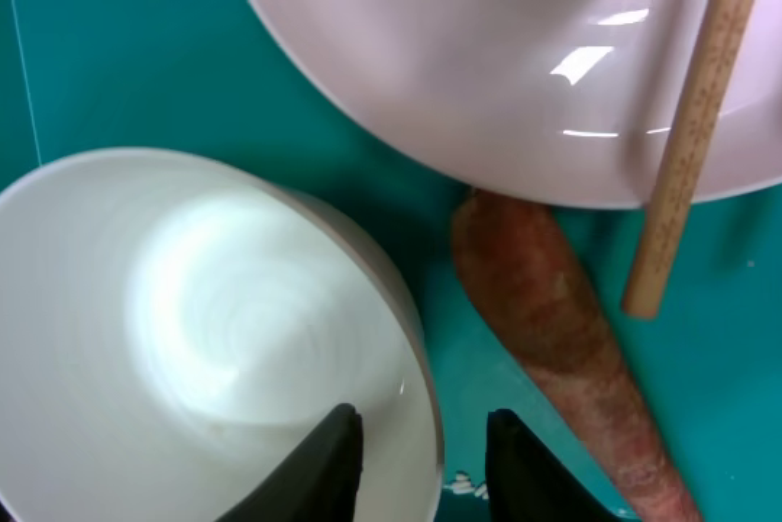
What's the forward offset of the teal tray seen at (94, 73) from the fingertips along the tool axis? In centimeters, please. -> 7.9 centimeters.
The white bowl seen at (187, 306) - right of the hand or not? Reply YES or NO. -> NO.
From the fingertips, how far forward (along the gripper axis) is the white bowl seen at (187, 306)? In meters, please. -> 0.045 meters.
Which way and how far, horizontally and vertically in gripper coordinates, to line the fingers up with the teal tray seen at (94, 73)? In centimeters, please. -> Left: 9.8 centimeters and up: 6.2 centimeters.
